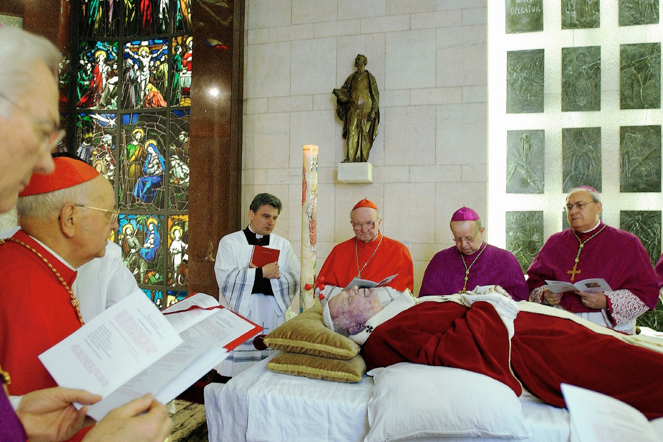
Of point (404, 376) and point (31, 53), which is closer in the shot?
point (31, 53)

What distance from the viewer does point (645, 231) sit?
18.4 ft

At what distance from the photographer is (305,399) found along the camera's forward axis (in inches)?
106

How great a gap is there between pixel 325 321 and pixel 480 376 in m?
1.17

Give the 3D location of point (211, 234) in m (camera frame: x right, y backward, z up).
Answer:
(-1.53, -6.02, -0.17)

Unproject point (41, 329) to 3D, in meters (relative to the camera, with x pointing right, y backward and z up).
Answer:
(-0.90, -1.46, -0.34)

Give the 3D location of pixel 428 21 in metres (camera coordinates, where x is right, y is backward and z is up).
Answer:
(1.21, -5.87, 2.48)

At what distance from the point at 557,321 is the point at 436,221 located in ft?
9.02

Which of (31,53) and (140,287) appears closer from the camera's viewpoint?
(31,53)

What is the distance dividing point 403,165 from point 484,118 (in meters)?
1.10

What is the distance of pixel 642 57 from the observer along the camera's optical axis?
222 inches

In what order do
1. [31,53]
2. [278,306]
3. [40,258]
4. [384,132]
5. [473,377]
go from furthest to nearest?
1. [384,132]
2. [278,306]
3. [473,377]
4. [40,258]
5. [31,53]

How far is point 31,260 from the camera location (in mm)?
1561

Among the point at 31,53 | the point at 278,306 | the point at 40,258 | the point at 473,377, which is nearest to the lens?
the point at 31,53

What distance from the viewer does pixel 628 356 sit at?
256 centimetres

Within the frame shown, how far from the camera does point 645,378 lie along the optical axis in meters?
2.47

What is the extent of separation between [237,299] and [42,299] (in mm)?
2983

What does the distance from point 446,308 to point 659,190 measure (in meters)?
3.98

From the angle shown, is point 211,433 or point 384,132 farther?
point 384,132

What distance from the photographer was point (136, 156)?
6641mm

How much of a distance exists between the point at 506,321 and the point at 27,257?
2.49 m

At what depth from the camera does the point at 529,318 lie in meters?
3.13

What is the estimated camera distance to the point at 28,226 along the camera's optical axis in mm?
1628
